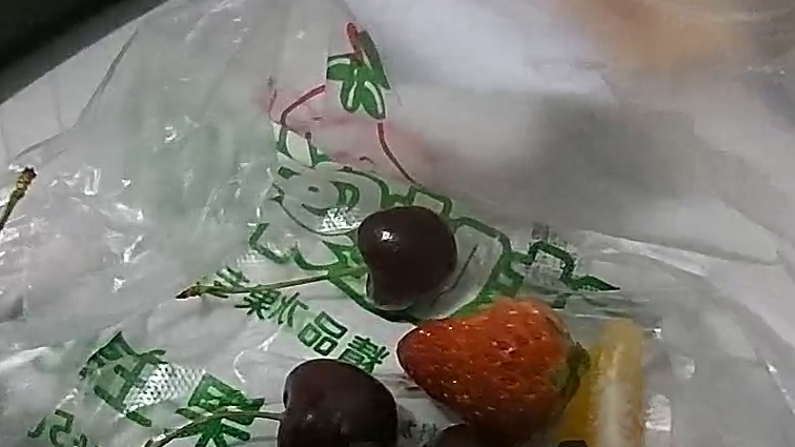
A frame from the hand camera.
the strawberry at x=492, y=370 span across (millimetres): 31
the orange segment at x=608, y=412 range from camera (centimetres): 12.7
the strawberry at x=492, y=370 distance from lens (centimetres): 13.5
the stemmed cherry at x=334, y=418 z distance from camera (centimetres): 13.4
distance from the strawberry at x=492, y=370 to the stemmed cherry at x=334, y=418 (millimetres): 35
